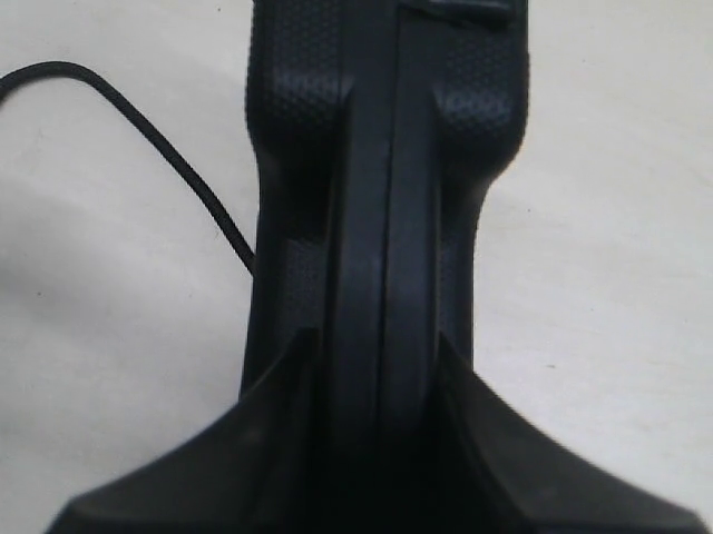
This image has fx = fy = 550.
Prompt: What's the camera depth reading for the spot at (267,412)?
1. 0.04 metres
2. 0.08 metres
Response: 2

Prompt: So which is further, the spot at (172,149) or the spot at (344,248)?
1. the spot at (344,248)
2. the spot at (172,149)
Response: 2

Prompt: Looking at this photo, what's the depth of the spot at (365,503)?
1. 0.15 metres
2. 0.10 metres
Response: 2

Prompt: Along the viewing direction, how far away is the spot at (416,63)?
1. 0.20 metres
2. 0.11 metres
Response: 2

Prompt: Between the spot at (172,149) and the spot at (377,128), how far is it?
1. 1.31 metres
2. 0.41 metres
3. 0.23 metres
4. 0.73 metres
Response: 3

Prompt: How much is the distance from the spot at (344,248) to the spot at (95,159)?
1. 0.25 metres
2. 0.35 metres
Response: 1

